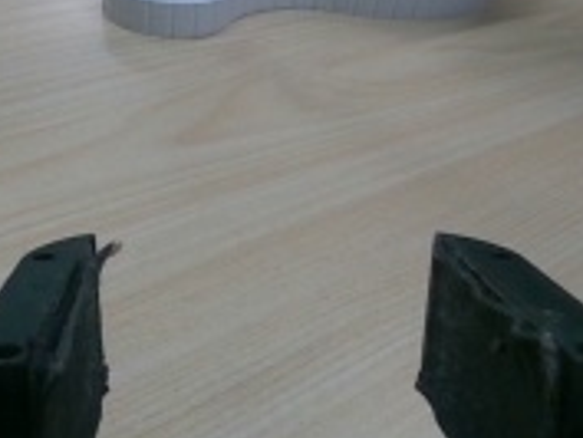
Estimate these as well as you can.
Query: Say the depth of the spot at [235, 116]. Use mm. Reply in plain English.
Result: 266 millimetres or so.
Query: Along the viewing direction, how far away is the spot at [166, 367] in mm? Reply in plain English.
Result: It's roughly 164 millimetres from the lens.
Query: Out of the spot at [469, 232] and the spot at [57, 54], which is closer in? Reply in plain English.
Result: The spot at [469, 232] is nearer.
